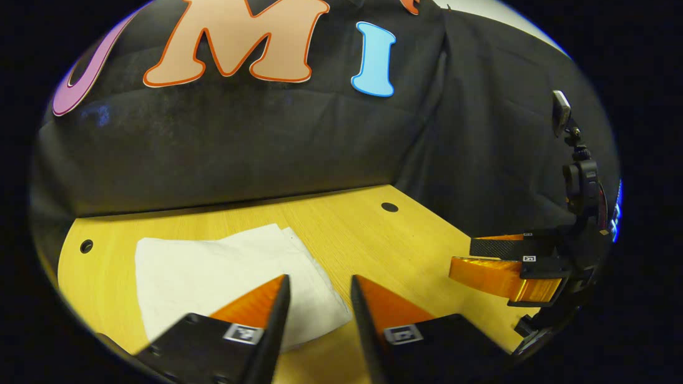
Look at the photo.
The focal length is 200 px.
For pixel (200, 172) versus pixel (459, 78), the deeper object is pixel (459, 78).
From the lens, pixel (459, 291) is about 0.299 metres away.
Checking pixel (371, 82) against pixel (494, 213), the farther from the camera turns out to be pixel (494, 213).
Along the camera's viewing axis, pixel (284, 236) is 0.376 metres out.
The 3D distance between pixel (494, 213) and pixel (200, 172) comes to 0.964 metres.
Pixel (243, 130) is at a depth of 0.329 metres.
Between pixel (284, 236) and pixel (243, 130), the distance is 0.249 metres.
